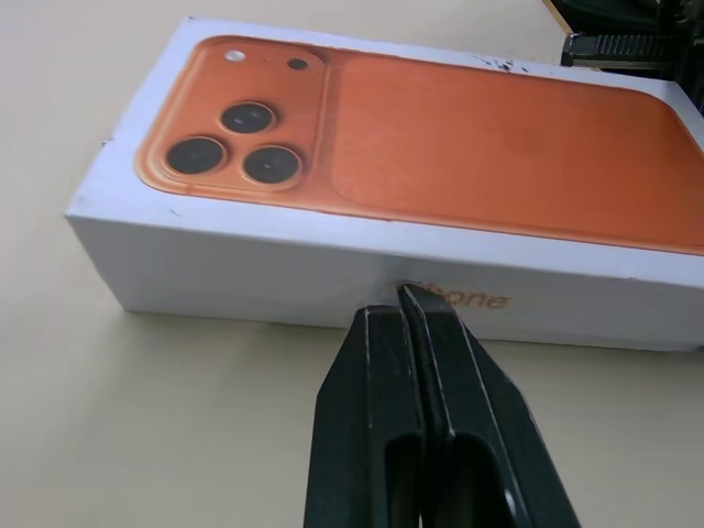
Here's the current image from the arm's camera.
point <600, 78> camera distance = 0.142 meters.
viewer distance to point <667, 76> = 0.156 meters.
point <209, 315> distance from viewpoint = 0.130 meters.
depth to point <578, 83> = 0.137 meters.
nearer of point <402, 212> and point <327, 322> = Point <402, 212>.
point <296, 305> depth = 0.114 meters.
